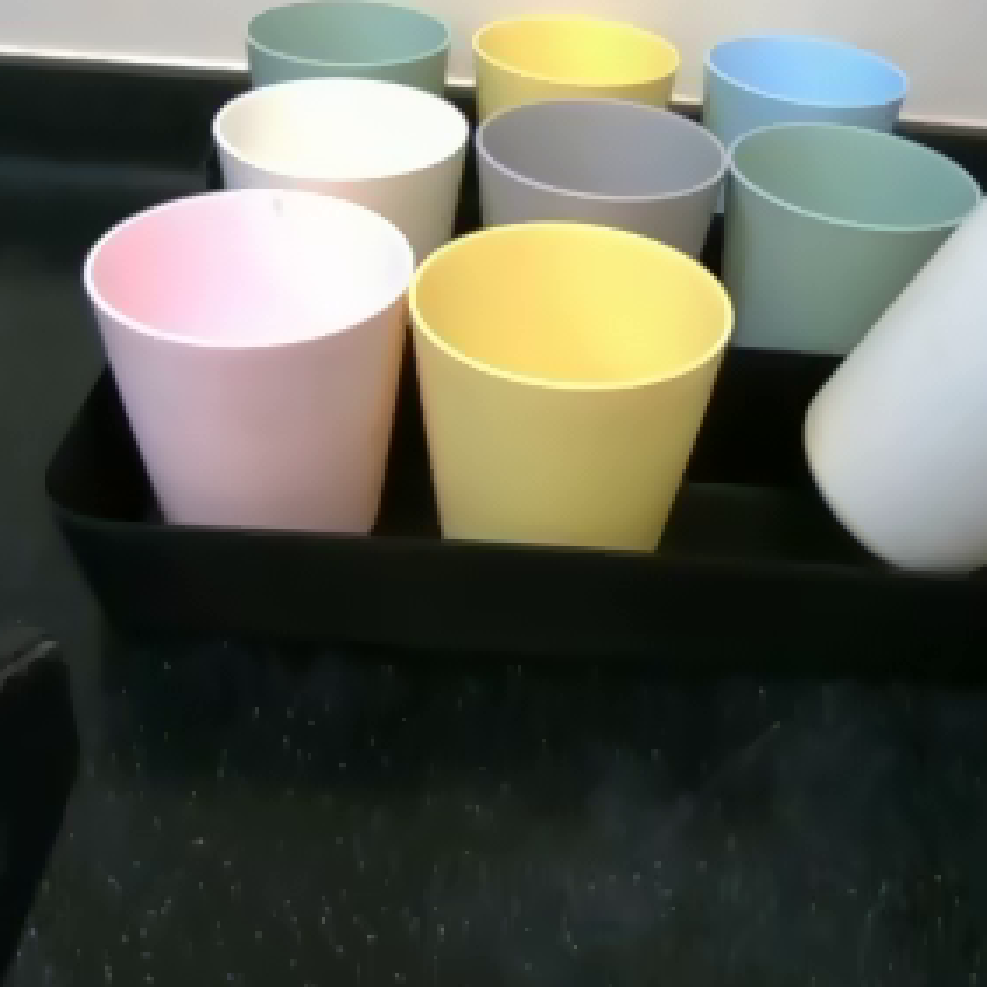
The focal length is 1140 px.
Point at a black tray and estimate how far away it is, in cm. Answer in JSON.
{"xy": [761, 593], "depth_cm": 27.0}
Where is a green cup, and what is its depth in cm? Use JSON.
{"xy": [806, 236], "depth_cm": 31.9}
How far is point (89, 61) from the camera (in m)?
0.477
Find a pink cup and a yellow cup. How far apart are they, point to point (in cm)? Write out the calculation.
Pink cup: at (246, 281), depth ≈ 30.3 cm
Yellow cup: at (572, 316), depth ≈ 29.8 cm
Difference in the image plane ≈ 8.7 cm
Depth difference = 30.3 − 29.8 = 0.5 cm
Total distance = √(difference in the image plane² + depth difference²) = √(8.7² + 0.5²) = 8.7 cm
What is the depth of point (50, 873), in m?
0.229
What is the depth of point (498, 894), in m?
0.234
